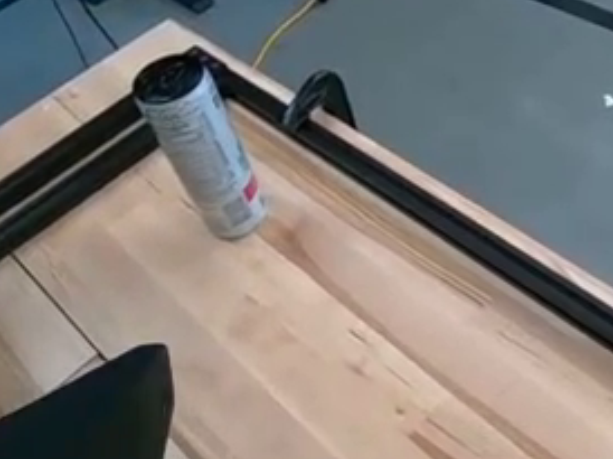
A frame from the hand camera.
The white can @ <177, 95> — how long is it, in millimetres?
162 millimetres
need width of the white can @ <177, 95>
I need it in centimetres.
5.4 centimetres
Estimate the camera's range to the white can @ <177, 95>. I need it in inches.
20.5 inches
